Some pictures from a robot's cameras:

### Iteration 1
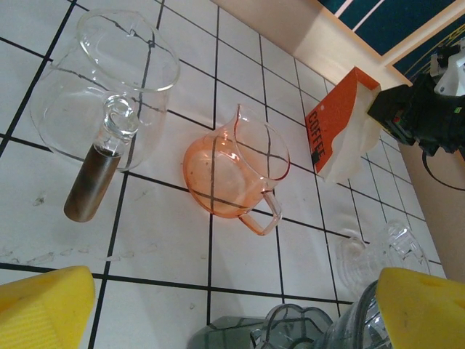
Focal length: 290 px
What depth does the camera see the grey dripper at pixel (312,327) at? 0.204 m.
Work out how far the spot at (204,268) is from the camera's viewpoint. 0.290 m.
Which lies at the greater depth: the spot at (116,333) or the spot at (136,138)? The spot at (136,138).
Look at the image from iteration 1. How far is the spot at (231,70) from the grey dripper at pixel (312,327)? 0.390 m.
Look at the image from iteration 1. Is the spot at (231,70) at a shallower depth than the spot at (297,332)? No.

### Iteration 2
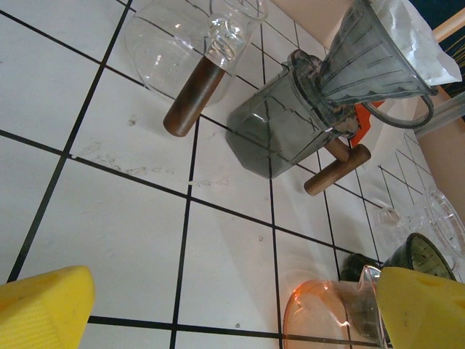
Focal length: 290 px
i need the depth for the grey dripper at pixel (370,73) 0.210 m.
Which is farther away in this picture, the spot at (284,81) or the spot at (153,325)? The spot at (284,81).

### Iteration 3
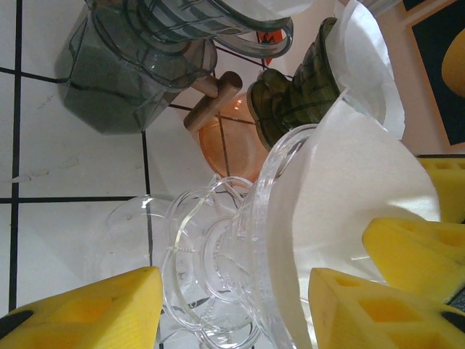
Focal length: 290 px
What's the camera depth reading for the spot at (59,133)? 0.229 m.
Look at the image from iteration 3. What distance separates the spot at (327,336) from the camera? 0.074 m.

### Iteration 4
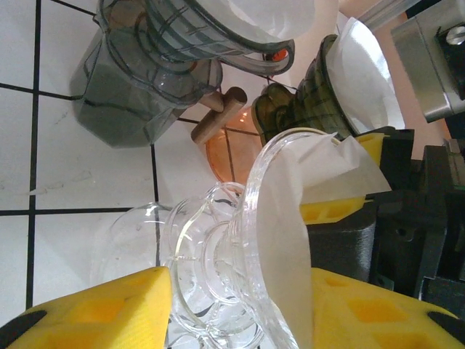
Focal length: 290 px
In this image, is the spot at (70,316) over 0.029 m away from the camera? Yes.
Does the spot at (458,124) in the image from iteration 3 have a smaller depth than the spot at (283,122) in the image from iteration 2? No.

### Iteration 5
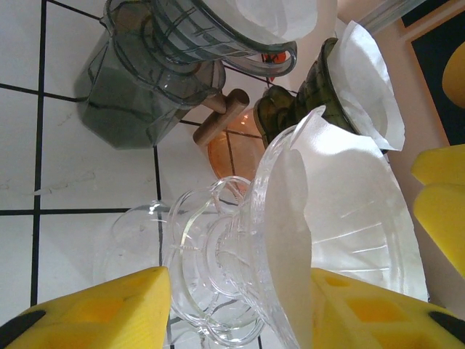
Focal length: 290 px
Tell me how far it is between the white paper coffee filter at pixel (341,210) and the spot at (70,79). 0.252 m.
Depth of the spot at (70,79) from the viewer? 0.257 m.
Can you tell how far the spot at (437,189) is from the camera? 0.113 m.
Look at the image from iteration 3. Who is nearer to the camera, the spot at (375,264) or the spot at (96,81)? The spot at (375,264).
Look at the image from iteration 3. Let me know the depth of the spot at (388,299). 0.070 m.
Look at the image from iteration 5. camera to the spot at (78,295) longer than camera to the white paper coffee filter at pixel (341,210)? No.
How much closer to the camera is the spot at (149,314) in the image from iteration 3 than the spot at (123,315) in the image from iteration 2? 0.100 m.
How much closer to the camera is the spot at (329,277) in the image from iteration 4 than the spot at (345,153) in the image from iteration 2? 0.210 m.
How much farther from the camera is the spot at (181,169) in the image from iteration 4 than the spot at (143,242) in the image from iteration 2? 0.096 m.
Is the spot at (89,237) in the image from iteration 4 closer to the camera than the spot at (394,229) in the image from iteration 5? No.
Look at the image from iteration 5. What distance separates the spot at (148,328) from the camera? 0.072 m.
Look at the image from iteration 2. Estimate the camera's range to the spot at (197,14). 0.386 m.
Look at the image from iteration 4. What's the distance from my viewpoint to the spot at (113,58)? 0.177 m.
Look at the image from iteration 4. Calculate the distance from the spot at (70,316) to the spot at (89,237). 0.186 m.
